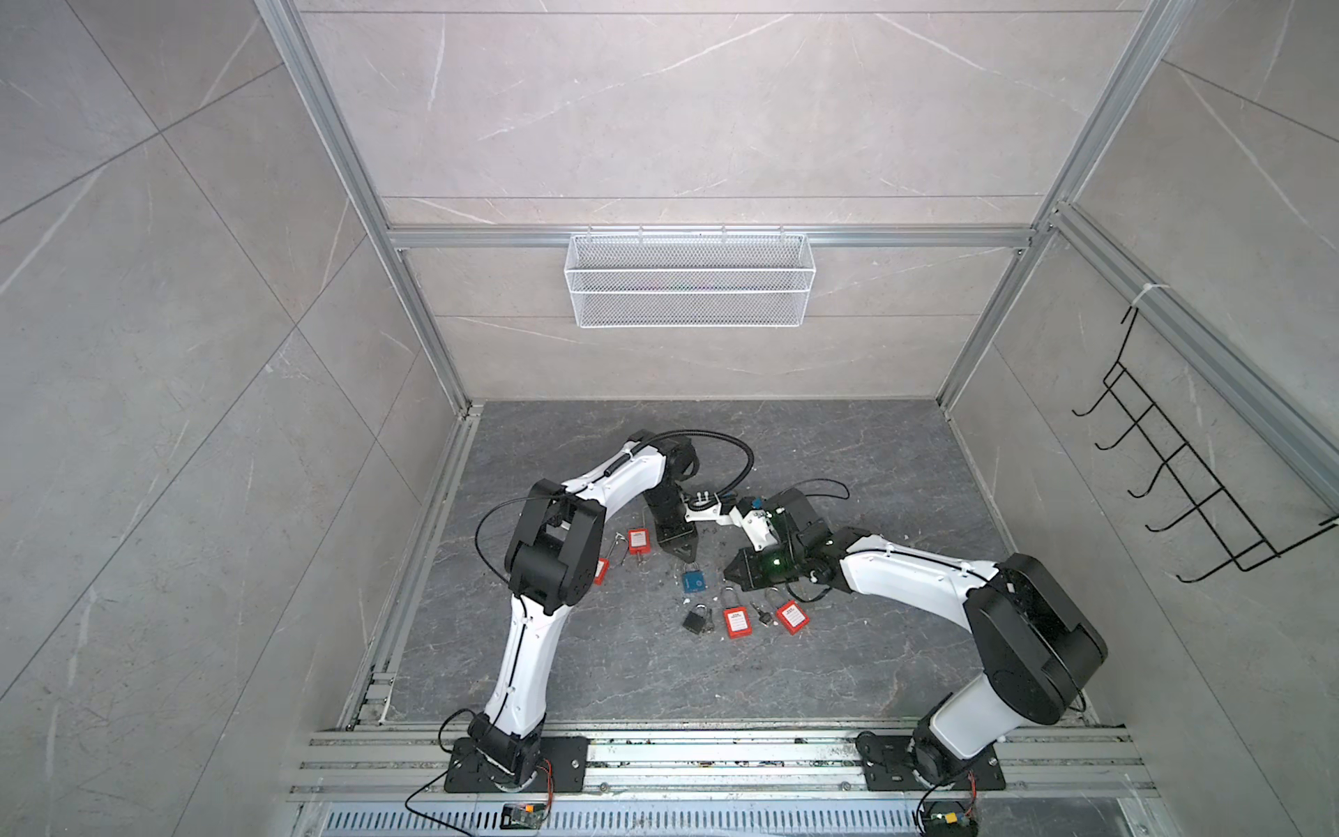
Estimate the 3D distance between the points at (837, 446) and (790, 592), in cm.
46.9
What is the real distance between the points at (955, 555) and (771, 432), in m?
0.447
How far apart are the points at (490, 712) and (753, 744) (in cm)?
39.5
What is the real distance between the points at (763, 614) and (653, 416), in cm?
52.8
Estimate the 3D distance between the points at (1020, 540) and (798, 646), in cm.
55.0
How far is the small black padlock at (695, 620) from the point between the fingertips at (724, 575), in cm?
9.6
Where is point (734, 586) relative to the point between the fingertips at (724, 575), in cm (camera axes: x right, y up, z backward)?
2.2, -3.4, -4.7
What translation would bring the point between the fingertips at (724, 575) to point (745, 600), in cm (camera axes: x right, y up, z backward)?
4.1, -5.5, -3.3
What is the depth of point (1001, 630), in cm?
45.5
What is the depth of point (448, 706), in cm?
80.9
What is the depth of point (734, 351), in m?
1.157
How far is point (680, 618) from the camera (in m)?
0.899
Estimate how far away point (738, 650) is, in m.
0.862
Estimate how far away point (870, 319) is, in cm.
109.7
